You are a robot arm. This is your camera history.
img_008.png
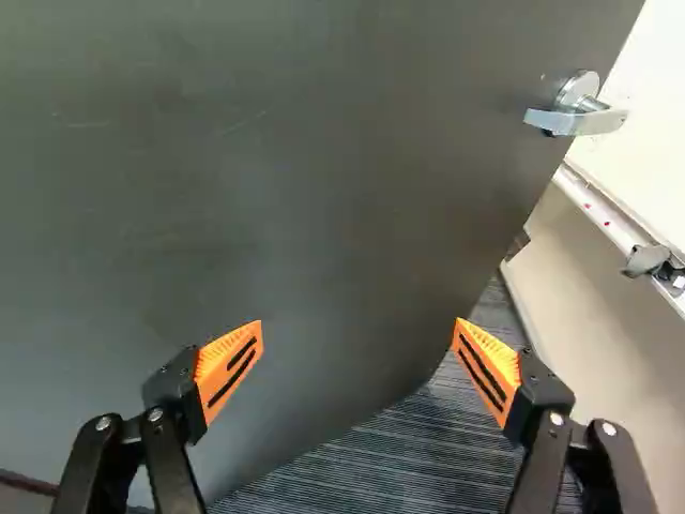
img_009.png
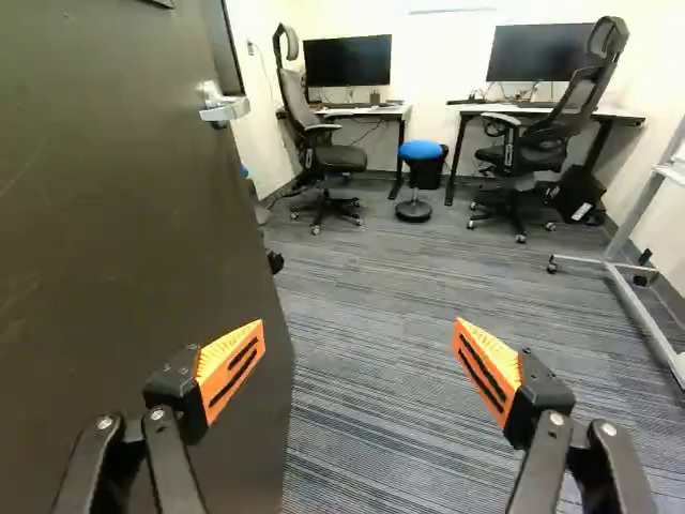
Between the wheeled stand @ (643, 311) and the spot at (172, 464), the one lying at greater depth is the wheeled stand @ (643, 311).
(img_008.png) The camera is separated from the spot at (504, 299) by 142.4 cm.
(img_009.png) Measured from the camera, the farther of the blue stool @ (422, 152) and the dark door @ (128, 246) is the blue stool.
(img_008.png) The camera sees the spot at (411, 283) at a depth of 48.3 cm.
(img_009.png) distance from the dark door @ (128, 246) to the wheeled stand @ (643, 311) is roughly 186.2 cm
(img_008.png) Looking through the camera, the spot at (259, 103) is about 20.4 cm away.
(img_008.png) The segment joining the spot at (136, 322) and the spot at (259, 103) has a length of 26.1 cm.
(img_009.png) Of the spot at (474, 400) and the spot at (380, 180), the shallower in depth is the spot at (474, 400).
